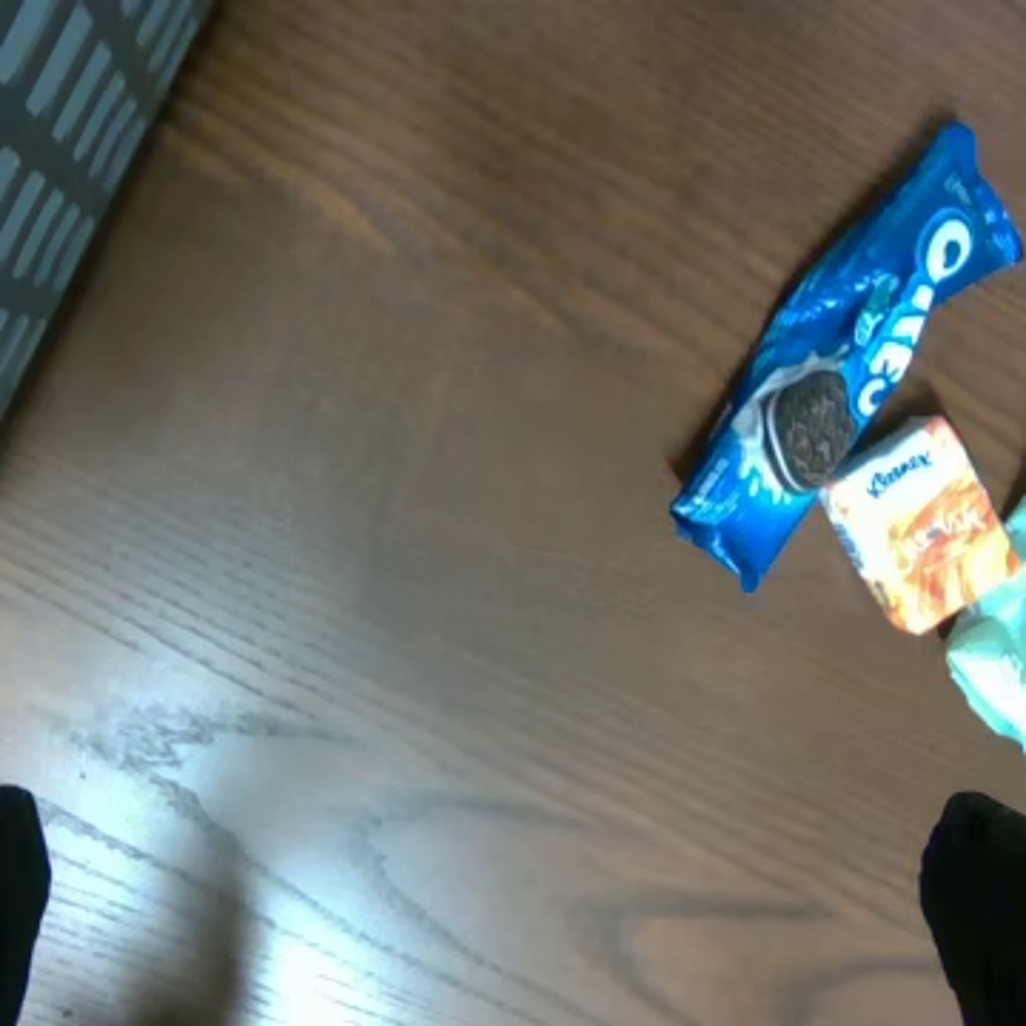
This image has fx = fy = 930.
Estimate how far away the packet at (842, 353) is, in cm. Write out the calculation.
Actual span ≈ 17.4 cm
Edge pixels: (692, 539), (983, 180)
Span in pixels = sqrt((983 - 692)^2 + (539 - 180)^2) = 462 px
Distance from the camera = focal length * actual span / span in pixels = 930 * 17.4 / 462 = 35.0 cm
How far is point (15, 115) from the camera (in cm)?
21.0
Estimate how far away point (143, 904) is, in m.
0.37
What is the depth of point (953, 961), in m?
0.09
